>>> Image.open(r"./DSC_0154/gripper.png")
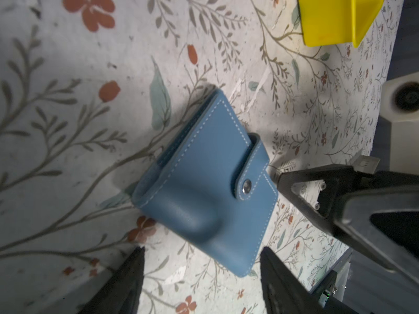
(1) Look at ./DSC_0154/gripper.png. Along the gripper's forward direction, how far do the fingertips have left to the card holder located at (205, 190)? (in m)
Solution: ~0.014m
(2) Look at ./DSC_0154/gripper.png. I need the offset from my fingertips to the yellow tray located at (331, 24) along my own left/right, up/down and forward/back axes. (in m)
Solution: right by 0.106m, up by 0.114m, forward by 0.110m
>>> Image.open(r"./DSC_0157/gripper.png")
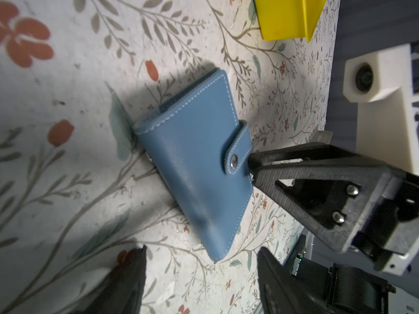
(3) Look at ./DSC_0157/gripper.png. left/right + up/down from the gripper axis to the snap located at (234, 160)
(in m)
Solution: right by 0.024m, up by 0.030m
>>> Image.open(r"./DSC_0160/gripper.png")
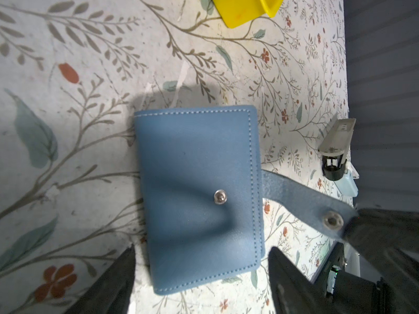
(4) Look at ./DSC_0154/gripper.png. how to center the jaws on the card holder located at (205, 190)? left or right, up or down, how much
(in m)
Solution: right by 0.003m, up by 0.031m
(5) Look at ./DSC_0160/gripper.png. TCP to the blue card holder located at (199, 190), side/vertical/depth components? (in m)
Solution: left by 0.000m, up by 0.028m, forward by 0.018m
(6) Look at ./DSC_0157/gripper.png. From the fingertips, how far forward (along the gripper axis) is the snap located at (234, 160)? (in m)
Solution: ~0.048m
